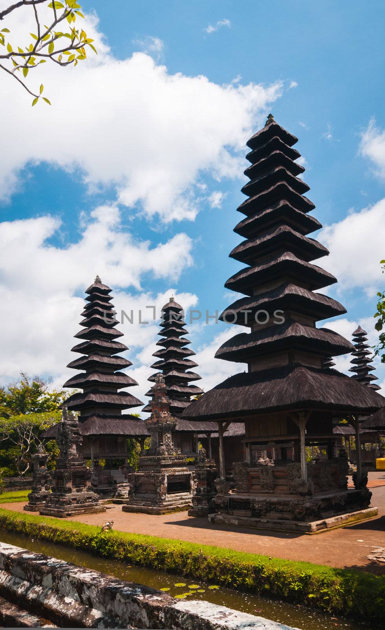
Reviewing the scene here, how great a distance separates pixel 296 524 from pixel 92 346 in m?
21.6

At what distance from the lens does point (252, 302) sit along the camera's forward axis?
54.6 feet

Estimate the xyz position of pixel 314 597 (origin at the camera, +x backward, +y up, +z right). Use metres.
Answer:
(-7.07, -4.54, 1.96)

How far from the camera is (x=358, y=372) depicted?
42.2 metres

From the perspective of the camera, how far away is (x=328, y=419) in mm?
16391

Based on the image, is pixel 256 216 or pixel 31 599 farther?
pixel 256 216

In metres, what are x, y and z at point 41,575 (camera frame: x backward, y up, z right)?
(-4.13, -2.44, -1.42)

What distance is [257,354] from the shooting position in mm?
16531

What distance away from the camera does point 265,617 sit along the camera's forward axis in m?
7.02

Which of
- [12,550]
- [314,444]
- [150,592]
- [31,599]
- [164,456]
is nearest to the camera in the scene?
[150,592]

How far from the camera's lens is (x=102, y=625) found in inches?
131

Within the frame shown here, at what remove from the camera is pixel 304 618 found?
6.85 m

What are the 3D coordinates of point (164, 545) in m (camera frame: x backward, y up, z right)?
(-10.01, -5.24, -0.63)

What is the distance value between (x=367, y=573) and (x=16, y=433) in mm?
33309

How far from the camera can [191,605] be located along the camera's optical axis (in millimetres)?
3074

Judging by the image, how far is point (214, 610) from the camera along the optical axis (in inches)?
117

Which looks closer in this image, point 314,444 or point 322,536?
point 322,536

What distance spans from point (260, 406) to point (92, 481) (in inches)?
609

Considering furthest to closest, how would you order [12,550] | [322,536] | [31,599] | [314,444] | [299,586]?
[314,444]
[322,536]
[299,586]
[12,550]
[31,599]

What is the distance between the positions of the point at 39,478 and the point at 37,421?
37.7 ft

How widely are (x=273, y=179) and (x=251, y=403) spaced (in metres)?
9.54

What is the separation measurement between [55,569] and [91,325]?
29.0 m

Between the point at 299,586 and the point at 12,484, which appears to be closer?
the point at 299,586
